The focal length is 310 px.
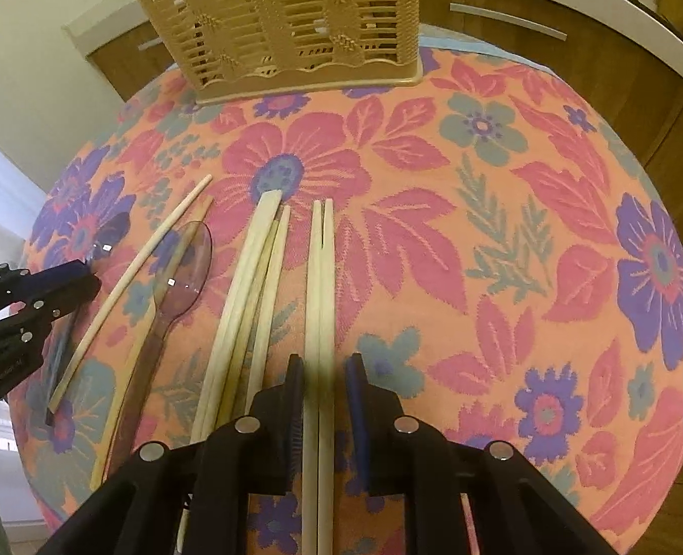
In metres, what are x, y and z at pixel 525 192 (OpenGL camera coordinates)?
(0.103, 0.048, -0.148)

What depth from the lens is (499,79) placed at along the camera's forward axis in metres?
0.188

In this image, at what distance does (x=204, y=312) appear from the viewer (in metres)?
0.145

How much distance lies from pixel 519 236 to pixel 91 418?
0.265m

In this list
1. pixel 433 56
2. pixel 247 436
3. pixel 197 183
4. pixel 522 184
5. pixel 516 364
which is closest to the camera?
pixel 247 436

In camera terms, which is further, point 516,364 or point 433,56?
point 433,56

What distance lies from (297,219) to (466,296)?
91 millimetres

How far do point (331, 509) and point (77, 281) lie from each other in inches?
7.46

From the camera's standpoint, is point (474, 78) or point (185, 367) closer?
point (185, 367)

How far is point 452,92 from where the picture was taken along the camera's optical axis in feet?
0.604

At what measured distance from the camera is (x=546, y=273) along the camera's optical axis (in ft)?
0.429

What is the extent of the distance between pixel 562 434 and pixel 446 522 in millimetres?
102

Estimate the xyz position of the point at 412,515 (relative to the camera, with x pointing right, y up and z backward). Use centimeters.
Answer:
(1.5, -4.8, -4.8)

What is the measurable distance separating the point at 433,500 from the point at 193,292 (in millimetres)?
143

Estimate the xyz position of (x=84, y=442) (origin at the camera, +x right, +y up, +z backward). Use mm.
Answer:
(-160, -102, -124)

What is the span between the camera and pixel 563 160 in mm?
154

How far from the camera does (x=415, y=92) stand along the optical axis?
0.187 metres

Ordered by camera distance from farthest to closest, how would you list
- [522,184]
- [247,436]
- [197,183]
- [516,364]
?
[197,183]
[522,184]
[516,364]
[247,436]

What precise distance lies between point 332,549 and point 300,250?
14.3 cm

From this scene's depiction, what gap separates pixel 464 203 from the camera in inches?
5.90

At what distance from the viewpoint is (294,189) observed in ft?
0.542

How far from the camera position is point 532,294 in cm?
12.8
